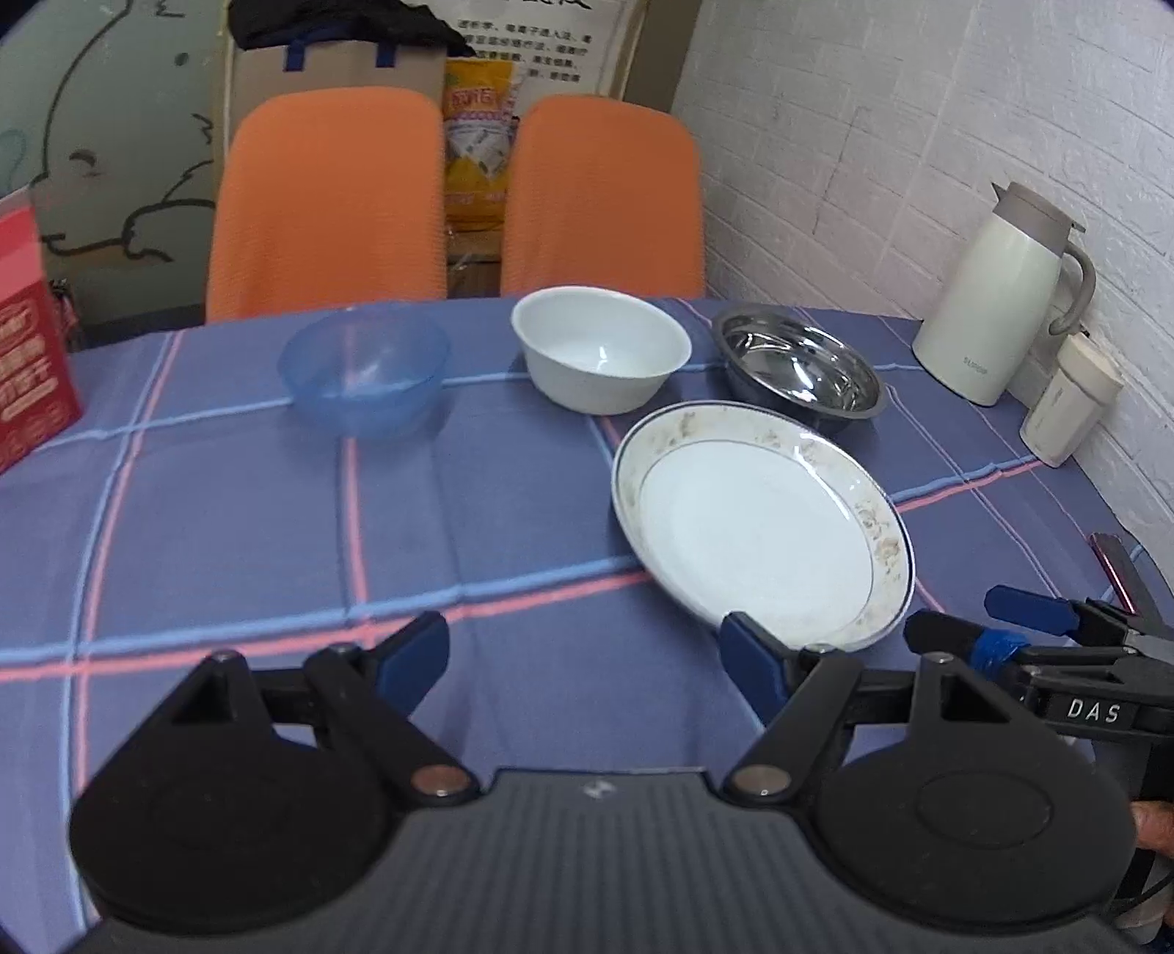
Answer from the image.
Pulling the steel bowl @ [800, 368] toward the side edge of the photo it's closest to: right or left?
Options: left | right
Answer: right
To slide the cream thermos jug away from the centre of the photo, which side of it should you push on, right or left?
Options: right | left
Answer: left
